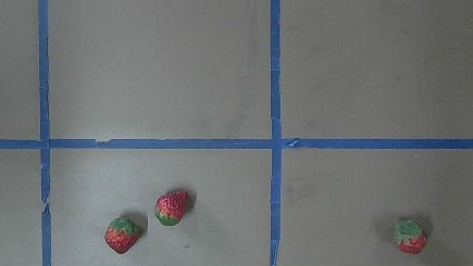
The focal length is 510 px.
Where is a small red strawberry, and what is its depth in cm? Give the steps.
Position in the image: (123, 233)
Endpoints: (109, 246), (133, 222)
Size in the image = √((133 − 109)² + (246 − 222)²) = 34 px
Actual size ≈ 3.2 cm
Depth = focal length × actual size ÷ size in the image = 510 × 3.2 ÷ 34 = 48.0 cm
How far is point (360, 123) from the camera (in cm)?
51.6
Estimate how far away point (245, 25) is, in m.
0.52
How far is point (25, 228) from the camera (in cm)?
53.7
